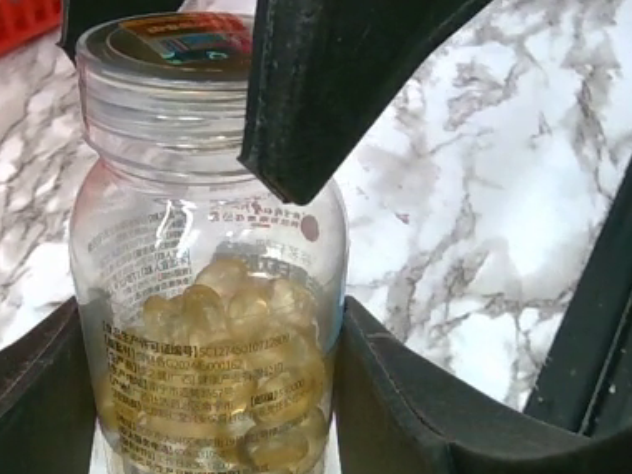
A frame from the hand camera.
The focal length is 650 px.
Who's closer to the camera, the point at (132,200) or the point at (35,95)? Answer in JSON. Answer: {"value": "point at (132,200)"}
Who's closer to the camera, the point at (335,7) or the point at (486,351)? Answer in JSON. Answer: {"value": "point at (335,7)"}
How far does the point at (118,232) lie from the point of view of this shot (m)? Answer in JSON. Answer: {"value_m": 0.098}
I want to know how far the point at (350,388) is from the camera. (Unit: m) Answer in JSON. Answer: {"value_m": 0.116}
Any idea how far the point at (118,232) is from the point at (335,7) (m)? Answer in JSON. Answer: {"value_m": 0.047}
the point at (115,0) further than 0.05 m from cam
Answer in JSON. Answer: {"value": true}
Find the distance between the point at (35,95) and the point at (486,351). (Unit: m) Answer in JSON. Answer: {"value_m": 0.321}
